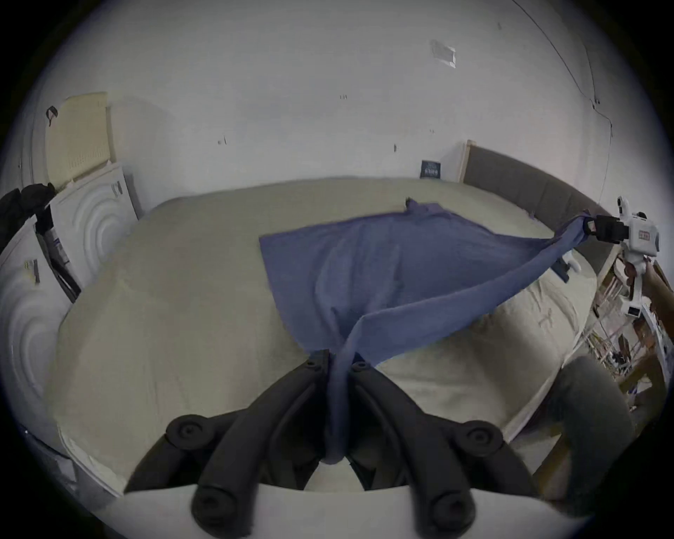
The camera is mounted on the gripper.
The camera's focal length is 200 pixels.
Relative to the camera, is the spot at (200, 313) nearer than the spot at (359, 228)? Write 1 for yes and 0 for no. -> 1
Relative to the camera, is the spot at (355, 300) nearer than the spot at (220, 179)? Write 1 for yes and 0 for no. -> 1
Relative to the camera, is the spot at (207, 175) nearer than the spot at (456, 243)? Write 1 for yes and 0 for no. -> 0
Could you work out the distance between the spot at (207, 175) and the spot at (355, 300), in cm? A rough figure will do. -> Best guess: 108 cm.
Tell me the distance from the camera to the spot at (200, 325). Use cm. A rough figure will do. -> Estimated at 26 cm.
What's the length of the vector from the spot at (456, 243) to the spot at (200, 325), in cm? A rough figure will do. -> Estimated: 57 cm.
